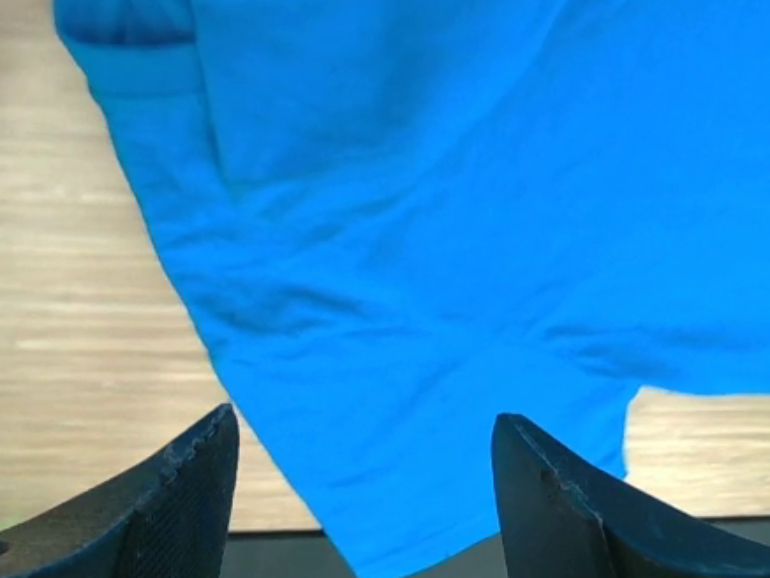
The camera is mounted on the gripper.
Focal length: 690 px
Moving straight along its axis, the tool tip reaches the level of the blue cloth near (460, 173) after 0.14 m.
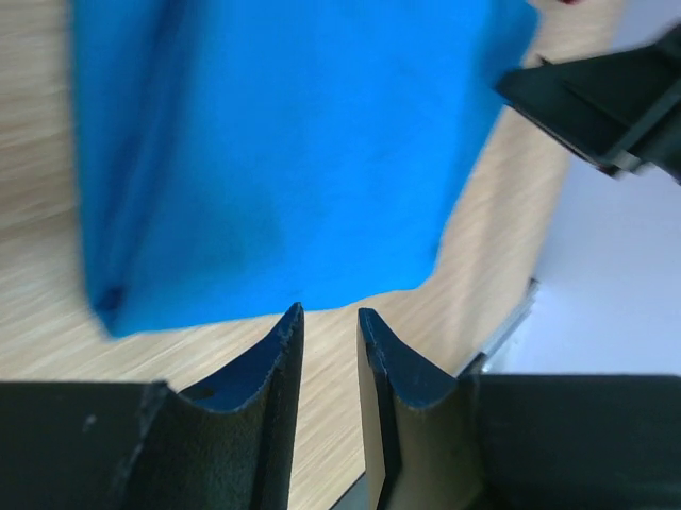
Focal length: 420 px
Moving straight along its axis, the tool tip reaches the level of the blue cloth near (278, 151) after 0.07 m.
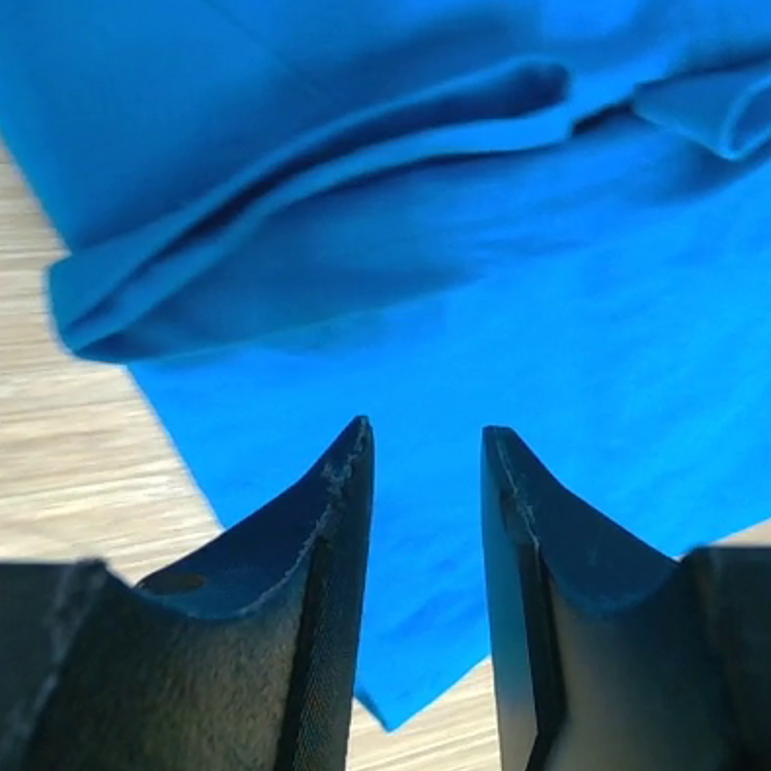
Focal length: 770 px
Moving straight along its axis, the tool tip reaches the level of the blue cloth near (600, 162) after 0.06 m.
